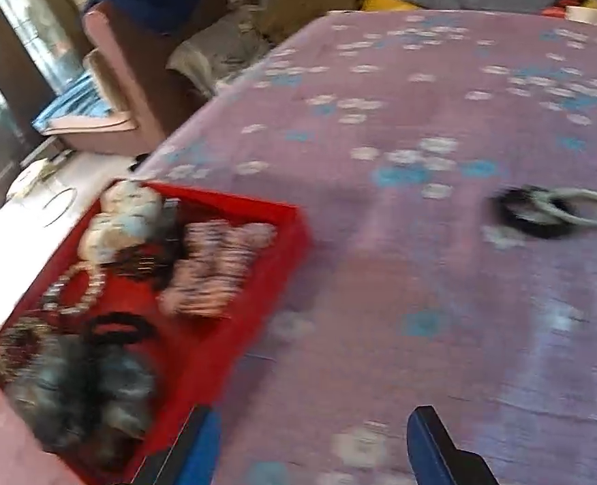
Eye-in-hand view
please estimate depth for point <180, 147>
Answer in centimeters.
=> 48.5
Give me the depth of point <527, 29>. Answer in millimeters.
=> 488
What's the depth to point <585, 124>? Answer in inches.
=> 12.8
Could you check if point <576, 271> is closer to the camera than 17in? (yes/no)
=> Yes.
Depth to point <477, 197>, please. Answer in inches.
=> 11.9
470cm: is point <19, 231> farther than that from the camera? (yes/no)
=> No.
